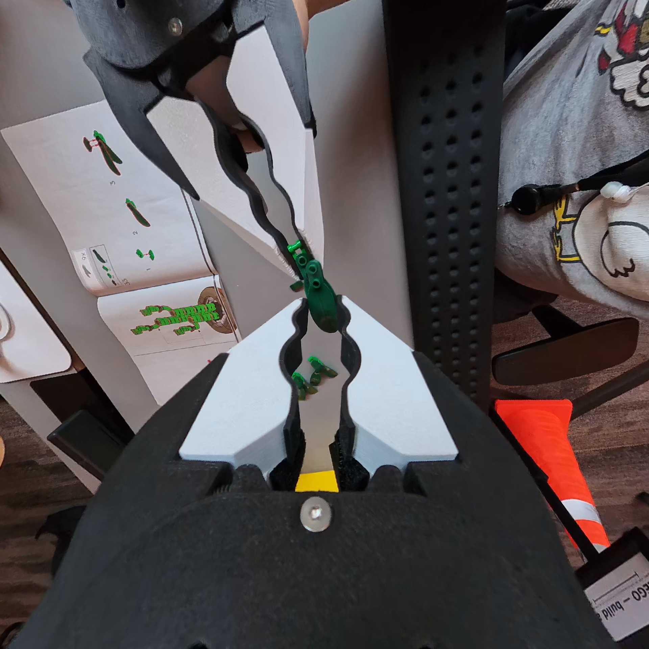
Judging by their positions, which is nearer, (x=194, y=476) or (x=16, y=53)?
(x=194, y=476)

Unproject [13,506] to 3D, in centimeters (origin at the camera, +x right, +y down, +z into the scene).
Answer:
(-208.3, 121.8, 182.5)

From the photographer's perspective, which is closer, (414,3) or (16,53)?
(414,3)

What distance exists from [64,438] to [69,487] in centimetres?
197.7

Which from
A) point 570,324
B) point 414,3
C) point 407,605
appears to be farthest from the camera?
point 570,324

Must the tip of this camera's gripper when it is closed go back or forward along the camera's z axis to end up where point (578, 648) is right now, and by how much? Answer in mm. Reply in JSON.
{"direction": "back", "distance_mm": 115}

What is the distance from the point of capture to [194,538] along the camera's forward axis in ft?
0.155

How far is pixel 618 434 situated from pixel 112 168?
7.073 ft

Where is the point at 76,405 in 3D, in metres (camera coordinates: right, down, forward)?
(-0.419, 0.136, 0.461)

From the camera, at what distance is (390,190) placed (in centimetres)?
30.6

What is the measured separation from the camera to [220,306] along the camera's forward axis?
368 millimetres

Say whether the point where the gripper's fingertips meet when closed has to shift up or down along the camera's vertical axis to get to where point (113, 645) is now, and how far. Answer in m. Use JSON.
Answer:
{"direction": "down", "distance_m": 0.058}

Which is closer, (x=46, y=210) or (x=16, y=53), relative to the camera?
(x=16, y=53)

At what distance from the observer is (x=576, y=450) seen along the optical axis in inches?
56.44

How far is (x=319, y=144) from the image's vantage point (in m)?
0.289

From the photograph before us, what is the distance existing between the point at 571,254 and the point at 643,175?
82 millimetres

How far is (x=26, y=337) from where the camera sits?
0.400 metres

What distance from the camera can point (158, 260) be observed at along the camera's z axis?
342 millimetres

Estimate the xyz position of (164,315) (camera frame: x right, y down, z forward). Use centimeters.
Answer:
(-22.0, -1.2, 37.4)

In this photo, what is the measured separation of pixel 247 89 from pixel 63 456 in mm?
706

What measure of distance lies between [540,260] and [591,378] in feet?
4.563

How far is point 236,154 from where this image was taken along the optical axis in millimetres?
151

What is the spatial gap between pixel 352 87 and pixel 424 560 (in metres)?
0.351

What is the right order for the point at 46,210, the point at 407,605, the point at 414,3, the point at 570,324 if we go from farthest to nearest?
the point at 570,324 > the point at 46,210 > the point at 414,3 > the point at 407,605

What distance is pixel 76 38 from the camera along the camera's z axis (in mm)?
257

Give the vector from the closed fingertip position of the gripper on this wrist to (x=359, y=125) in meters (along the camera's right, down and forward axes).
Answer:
(0.037, -0.190, 0.128)

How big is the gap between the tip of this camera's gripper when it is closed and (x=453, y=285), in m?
0.238
